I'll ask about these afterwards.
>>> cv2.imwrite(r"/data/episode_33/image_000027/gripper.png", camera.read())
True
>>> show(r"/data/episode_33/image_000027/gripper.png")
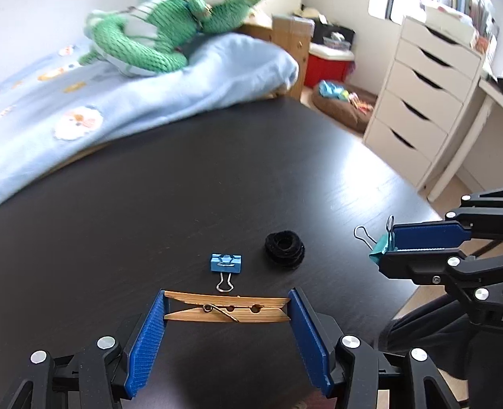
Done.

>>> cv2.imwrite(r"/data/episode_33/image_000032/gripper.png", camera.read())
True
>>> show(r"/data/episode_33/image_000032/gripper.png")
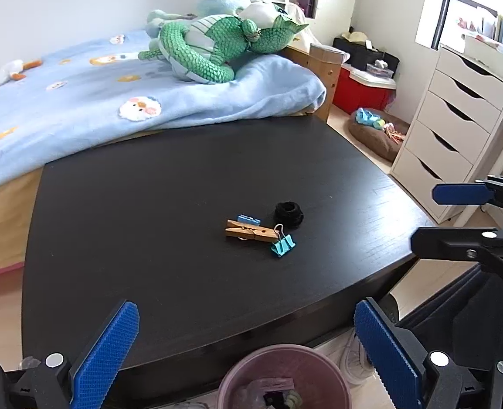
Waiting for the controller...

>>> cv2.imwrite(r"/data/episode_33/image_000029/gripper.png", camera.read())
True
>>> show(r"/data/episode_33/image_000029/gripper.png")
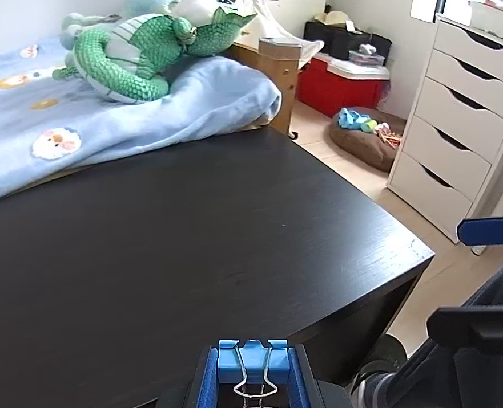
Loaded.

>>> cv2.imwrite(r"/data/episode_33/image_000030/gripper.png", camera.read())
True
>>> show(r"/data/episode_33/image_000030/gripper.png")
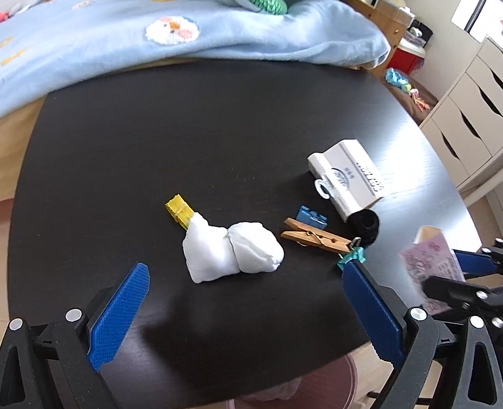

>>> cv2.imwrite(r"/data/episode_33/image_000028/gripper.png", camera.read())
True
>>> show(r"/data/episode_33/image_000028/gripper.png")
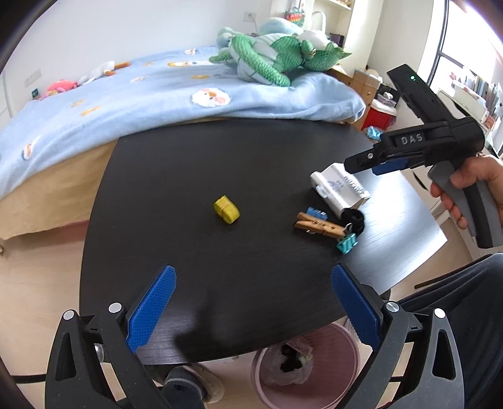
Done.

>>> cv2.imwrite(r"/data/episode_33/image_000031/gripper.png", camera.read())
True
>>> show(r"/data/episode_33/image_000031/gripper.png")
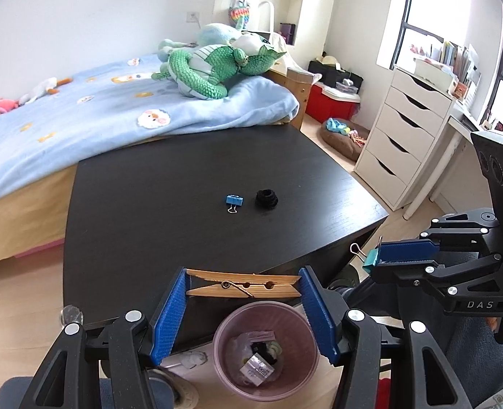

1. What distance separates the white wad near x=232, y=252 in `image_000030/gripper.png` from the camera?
Roughly 15.2cm
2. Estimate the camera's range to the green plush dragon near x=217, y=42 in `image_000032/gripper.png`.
Roughly 54.0cm
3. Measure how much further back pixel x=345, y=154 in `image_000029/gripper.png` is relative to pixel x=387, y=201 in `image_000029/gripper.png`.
Roughly 25.2cm
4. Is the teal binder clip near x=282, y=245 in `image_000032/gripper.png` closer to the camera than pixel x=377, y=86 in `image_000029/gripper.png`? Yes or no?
Yes
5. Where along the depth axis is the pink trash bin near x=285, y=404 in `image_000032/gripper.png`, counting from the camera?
Roughly 44.1cm
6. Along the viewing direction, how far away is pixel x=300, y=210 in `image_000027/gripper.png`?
Roughly 26.2cm
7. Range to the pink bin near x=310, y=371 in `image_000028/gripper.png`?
Roughly 37.3cm
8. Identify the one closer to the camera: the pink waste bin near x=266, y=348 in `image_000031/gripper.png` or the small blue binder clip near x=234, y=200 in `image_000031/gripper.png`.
The small blue binder clip
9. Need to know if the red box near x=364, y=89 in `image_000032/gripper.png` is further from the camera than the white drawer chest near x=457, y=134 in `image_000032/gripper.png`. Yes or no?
Yes
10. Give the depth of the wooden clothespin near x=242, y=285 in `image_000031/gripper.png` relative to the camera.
Roughly 10.8cm
